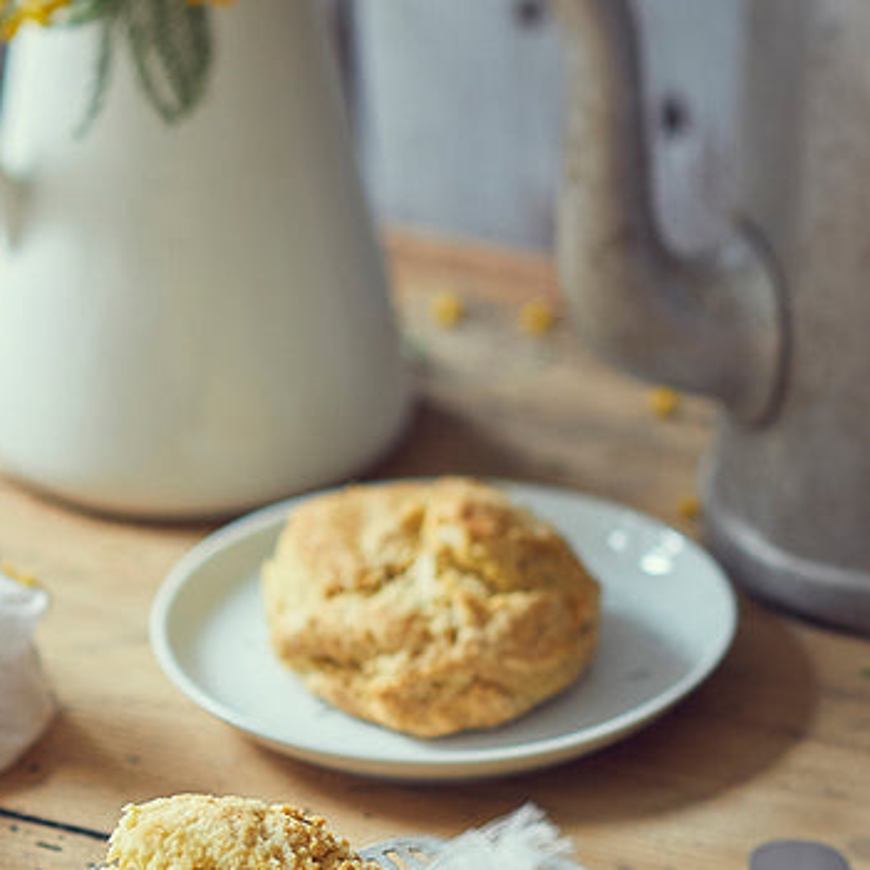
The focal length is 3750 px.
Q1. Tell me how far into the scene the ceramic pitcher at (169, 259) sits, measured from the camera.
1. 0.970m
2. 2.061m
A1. 1

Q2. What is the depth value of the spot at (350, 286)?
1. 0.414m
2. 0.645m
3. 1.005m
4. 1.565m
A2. 3

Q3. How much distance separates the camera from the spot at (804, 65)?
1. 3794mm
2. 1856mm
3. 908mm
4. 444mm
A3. 3

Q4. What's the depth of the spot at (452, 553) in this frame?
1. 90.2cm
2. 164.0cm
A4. 1

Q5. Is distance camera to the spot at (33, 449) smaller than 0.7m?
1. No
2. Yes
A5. 1

